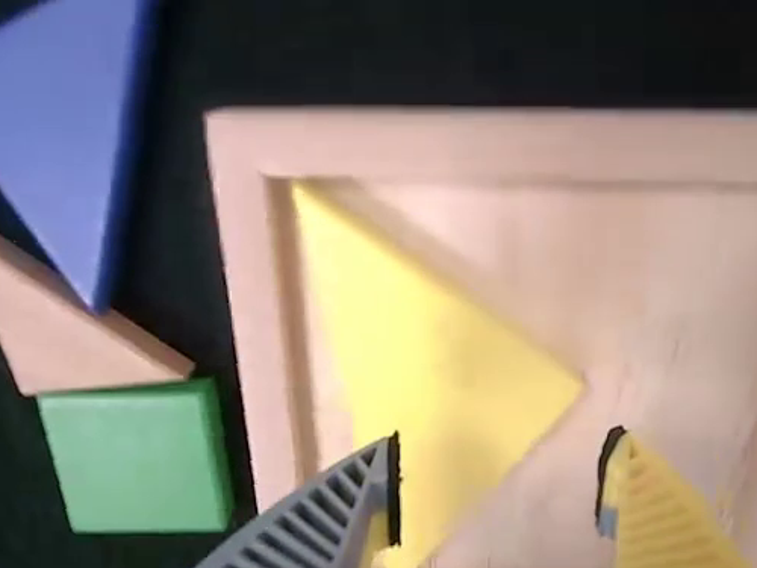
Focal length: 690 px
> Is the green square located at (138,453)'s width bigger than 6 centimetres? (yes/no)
no
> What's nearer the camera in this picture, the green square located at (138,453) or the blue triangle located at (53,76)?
The closer one is the blue triangle.
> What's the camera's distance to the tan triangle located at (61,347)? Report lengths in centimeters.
The tan triangle located at (61,347) sits about 14.0 centimetres away.
